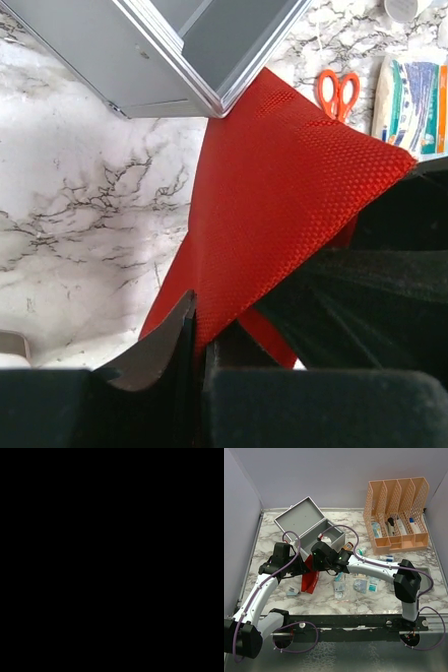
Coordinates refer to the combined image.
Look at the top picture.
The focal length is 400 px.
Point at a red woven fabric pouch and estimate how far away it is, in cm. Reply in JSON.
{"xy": [280, 194], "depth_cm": 10.4}
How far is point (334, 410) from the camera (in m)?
0.03
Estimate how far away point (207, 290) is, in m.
0.10
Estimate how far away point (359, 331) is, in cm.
10.7
